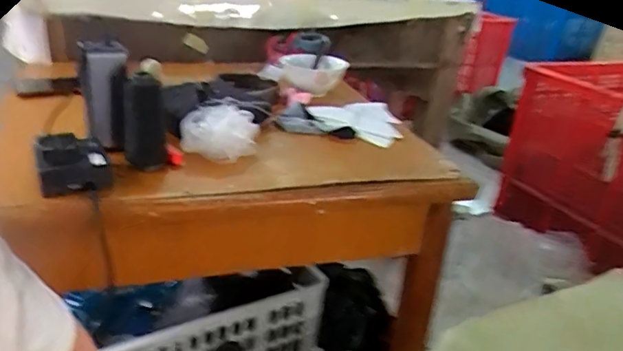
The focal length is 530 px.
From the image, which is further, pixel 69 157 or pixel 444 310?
pixel 444 310

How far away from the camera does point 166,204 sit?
0.574 metres

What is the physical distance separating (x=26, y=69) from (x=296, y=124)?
0.634 meters

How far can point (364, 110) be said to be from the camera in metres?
0.918

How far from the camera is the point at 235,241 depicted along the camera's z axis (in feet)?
2.085

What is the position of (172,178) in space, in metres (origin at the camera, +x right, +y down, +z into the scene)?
(-0.165, 0.004, 0.626)

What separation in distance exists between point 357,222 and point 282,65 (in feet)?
1.873

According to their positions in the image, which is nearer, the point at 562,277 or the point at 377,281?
the point at 377,281

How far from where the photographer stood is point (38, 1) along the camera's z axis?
3.196ft

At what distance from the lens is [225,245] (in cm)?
62.9

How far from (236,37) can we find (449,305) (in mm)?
848

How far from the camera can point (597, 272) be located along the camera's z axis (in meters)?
1.383

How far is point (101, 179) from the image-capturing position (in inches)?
22.99

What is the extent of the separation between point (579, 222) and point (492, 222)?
317 mm

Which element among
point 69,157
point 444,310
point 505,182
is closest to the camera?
point 69,157

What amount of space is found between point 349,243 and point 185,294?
0.412 m

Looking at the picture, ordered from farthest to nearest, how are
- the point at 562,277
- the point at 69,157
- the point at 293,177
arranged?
the point at 562,277, the point at 293,177, the point at 69,157

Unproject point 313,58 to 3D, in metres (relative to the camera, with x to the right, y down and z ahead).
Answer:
(0.005, -0.231, 1.042)

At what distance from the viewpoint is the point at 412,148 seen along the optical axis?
0.779m

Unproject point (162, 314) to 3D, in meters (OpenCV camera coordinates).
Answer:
(-0.253, 0.236, 0.891)

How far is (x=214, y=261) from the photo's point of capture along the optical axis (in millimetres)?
634

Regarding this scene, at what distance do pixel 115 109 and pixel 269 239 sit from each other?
0.801ft

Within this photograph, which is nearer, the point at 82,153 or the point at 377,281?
the point at 82,153
